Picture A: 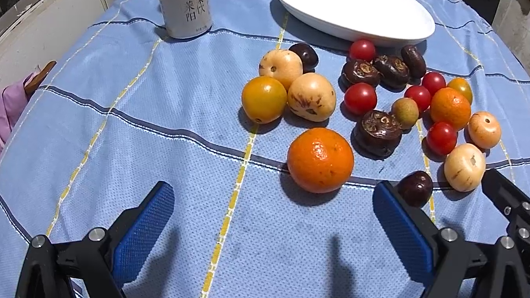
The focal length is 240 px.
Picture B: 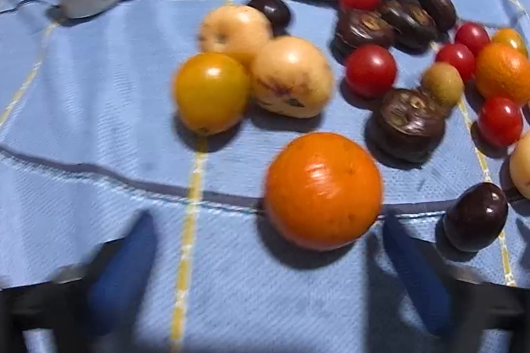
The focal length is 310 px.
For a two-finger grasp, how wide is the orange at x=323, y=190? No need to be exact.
4 cm

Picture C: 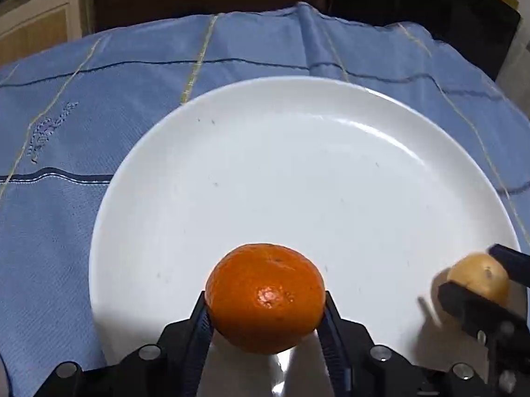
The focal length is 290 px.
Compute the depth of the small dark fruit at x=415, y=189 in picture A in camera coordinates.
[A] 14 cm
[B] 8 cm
A

